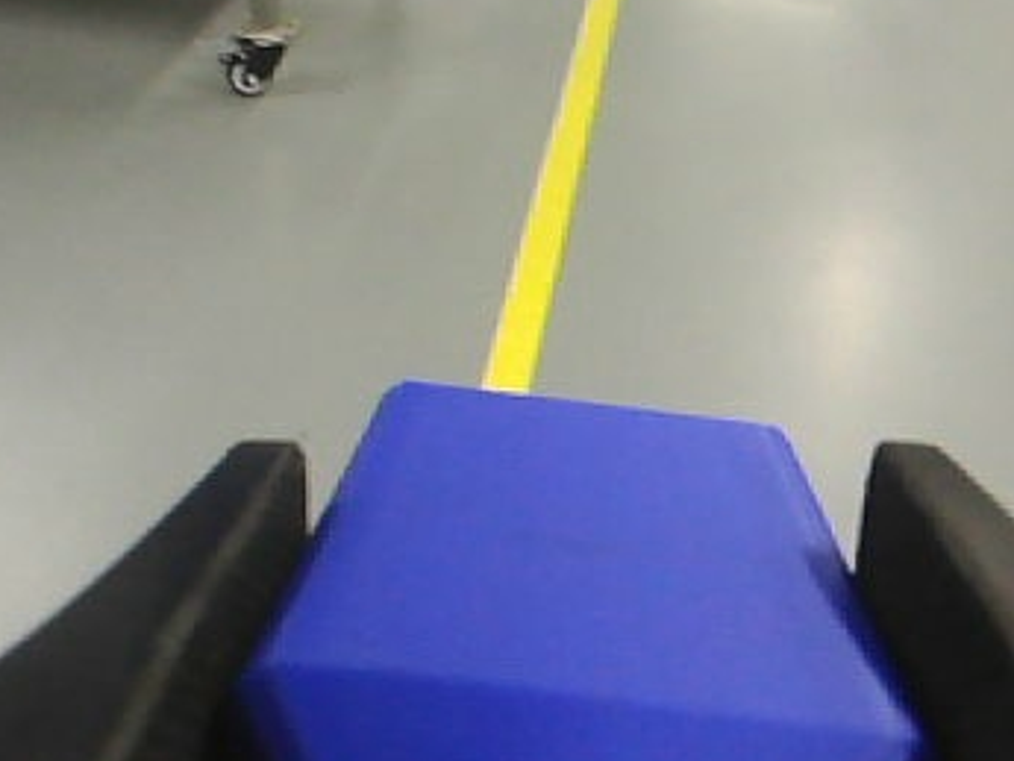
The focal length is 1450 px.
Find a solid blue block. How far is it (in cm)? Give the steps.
Pixel: (571, 691)
Endpoints: (254, 662), (877, 662)
Apparent span = 877 − 254 = 623 px
Real span ≈ 4.4 cm
Distance from the camera = focal length × real span ÷ apparent span = 1450 × 4.4 ÷ 623 = 10.2 cm
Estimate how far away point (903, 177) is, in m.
2.178
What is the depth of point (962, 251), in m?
2.020
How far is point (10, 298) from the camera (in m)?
1.776
